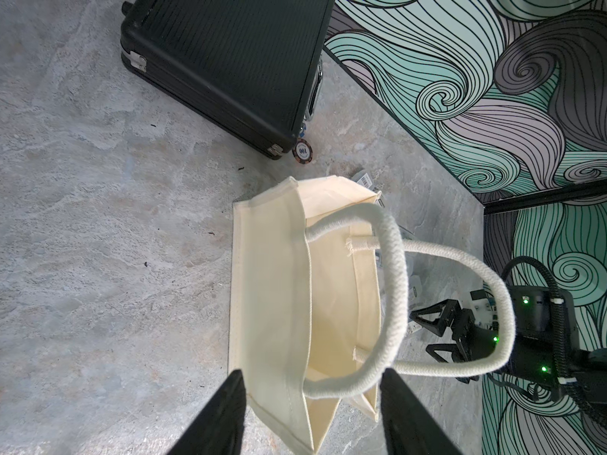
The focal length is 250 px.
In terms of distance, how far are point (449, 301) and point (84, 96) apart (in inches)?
22.37

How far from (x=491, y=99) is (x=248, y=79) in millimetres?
550

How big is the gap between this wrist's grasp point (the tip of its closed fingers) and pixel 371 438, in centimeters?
46.0

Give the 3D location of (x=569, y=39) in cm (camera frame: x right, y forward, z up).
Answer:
(46.5, 43.1, 30.8)

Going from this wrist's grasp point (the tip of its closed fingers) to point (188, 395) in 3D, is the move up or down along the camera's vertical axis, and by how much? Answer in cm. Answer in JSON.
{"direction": "down", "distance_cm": 12.6}

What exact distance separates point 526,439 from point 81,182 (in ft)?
3.46

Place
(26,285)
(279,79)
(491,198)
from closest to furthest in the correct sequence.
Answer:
(26,285) < (279,79) < (491,198)

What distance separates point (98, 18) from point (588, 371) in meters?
0.69

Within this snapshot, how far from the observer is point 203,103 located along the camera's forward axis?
0.31 meters

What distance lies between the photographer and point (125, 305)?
0.27 m

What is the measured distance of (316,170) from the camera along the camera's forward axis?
1.470ft

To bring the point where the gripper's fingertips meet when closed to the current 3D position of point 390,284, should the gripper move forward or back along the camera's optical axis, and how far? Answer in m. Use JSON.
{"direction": "forward", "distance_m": 0.032}

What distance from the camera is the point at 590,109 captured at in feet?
1.71

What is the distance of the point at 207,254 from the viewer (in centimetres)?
32.2

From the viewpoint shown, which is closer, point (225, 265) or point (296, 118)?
point (225, 265)

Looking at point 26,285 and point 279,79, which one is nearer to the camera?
point 26,285

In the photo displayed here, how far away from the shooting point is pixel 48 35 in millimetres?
267

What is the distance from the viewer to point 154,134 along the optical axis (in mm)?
308

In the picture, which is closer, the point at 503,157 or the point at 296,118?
the point at 296,118

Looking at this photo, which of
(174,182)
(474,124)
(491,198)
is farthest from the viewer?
(491,198)

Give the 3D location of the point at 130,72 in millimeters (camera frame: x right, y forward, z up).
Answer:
(-198, 302, 167)

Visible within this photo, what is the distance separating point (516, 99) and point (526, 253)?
463mm

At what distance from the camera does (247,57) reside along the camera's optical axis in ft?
1.09

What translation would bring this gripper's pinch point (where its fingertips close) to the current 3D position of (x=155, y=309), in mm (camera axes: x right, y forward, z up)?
(-165, 190, -32)

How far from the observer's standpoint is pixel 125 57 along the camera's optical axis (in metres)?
0.28

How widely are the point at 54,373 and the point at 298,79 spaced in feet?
1.35

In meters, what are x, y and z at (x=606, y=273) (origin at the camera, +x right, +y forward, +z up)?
(0.785, 0.626, -0.111)
